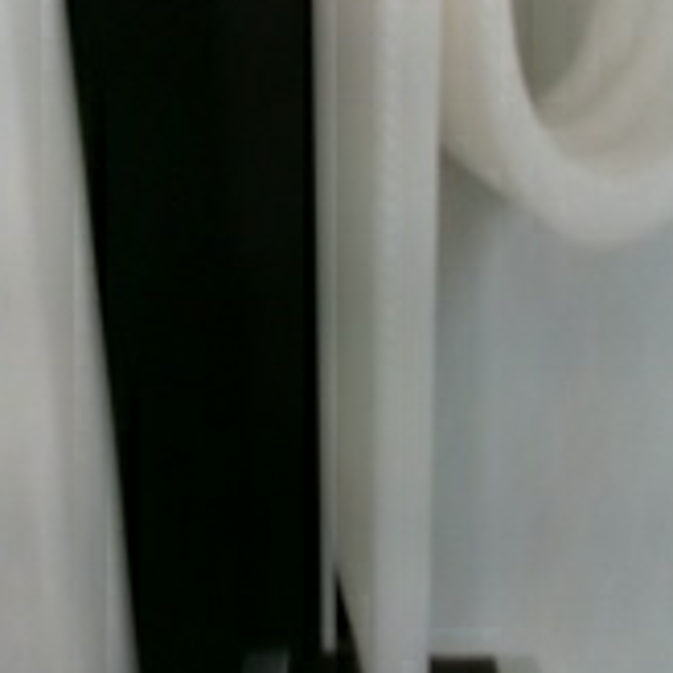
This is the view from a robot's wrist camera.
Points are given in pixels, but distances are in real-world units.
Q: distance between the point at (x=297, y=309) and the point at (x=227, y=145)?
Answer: 1.6 centimetres
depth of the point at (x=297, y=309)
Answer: 9.5 centimetres
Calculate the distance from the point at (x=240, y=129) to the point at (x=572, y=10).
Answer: 4.4 centimetres
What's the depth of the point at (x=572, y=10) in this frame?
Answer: 7.7 centimetres
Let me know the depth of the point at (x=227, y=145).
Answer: 9.0 centimetres
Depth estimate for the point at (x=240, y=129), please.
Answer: 9.0 centimetres
